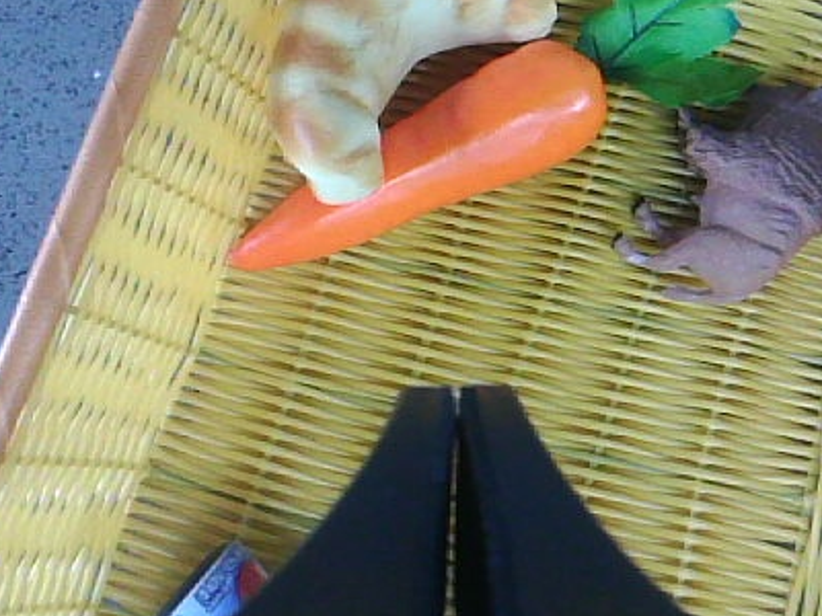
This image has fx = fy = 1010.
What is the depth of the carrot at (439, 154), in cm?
34.7
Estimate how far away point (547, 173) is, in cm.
36.8
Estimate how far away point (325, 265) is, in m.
0.361
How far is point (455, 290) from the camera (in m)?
0.359
